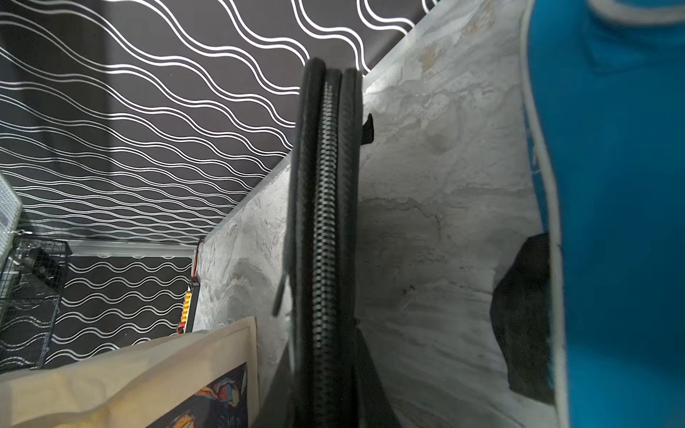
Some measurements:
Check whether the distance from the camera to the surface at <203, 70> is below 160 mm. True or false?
False
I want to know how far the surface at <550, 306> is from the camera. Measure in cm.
The camera is 10.0 cm from the surface at <550, 306>.
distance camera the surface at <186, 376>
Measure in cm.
About 27.4 cm.
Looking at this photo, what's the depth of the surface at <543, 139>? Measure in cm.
About 10.9 cm.
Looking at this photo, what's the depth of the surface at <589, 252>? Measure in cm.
Maybe 9.1 cm.
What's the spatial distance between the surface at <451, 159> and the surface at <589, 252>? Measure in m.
Just about 0.088 m.
